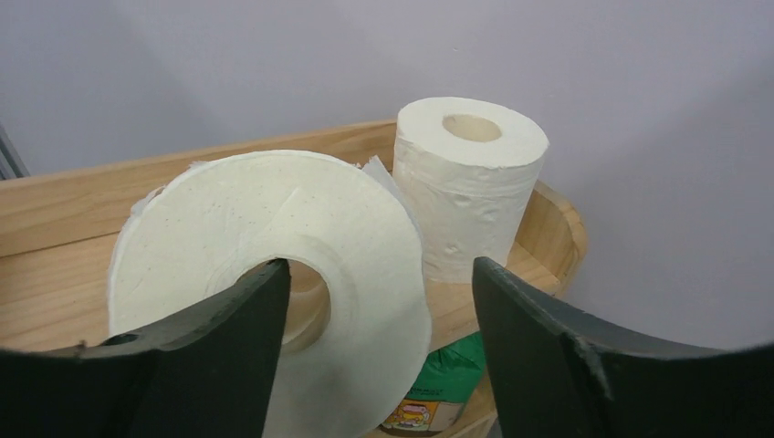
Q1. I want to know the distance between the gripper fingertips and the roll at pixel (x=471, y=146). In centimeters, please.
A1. around 12.6 cm

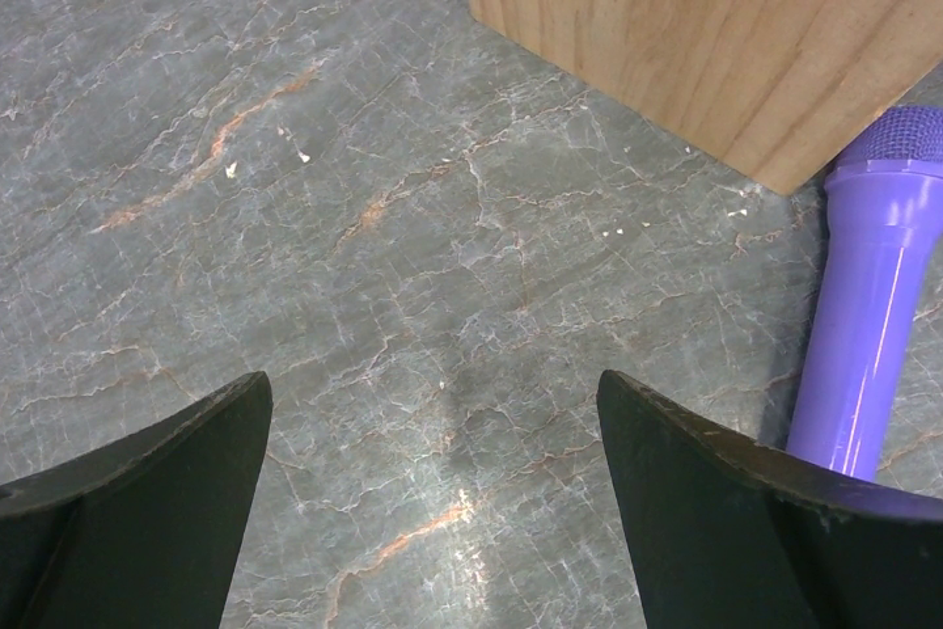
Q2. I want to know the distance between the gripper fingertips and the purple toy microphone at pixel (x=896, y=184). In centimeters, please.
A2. around 21.9 cm

